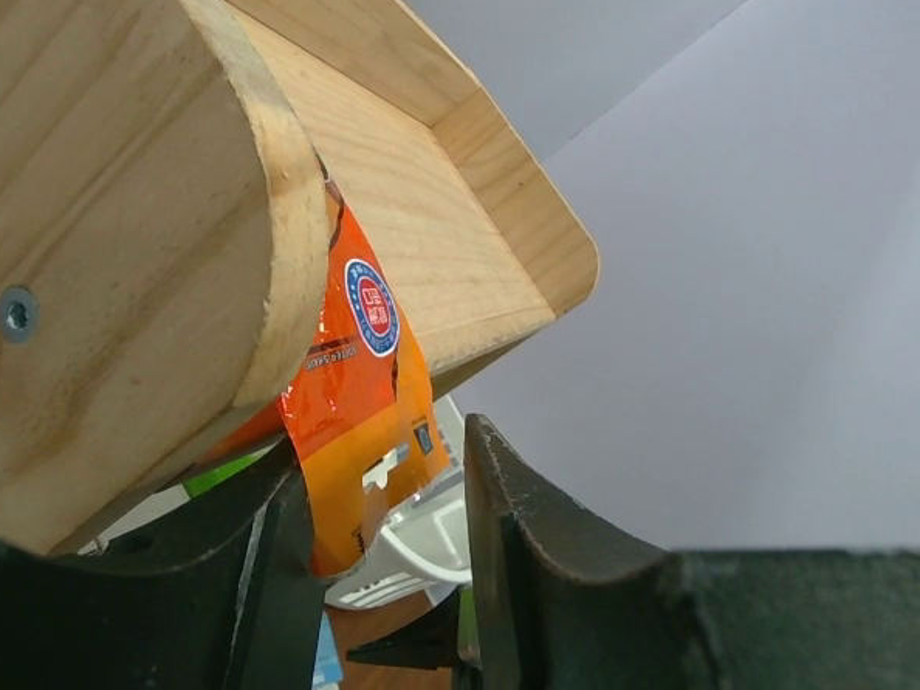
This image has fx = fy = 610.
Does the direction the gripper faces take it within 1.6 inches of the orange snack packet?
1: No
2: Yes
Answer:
2
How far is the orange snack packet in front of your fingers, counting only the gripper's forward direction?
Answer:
0.2 inches
